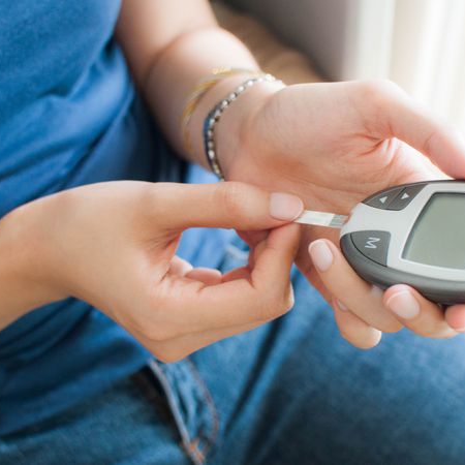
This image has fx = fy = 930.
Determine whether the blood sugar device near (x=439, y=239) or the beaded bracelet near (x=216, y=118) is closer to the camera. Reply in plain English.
The blood sugar device is nearer.

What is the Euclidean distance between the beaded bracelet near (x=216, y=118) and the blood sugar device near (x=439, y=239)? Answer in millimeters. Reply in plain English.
My estimate is 137 mm.

